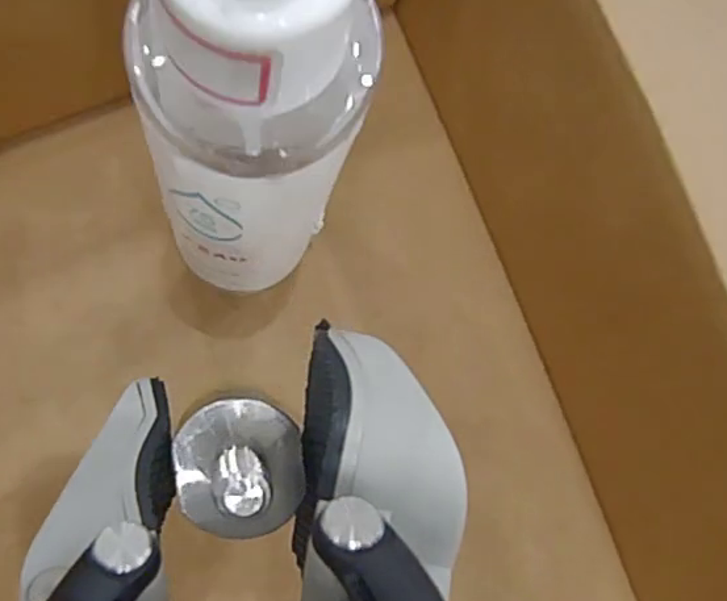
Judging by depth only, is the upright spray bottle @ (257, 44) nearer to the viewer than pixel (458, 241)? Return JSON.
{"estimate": true}
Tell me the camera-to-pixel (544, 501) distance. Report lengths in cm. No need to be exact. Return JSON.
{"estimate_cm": 19}
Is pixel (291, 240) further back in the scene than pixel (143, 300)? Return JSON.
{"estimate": false}
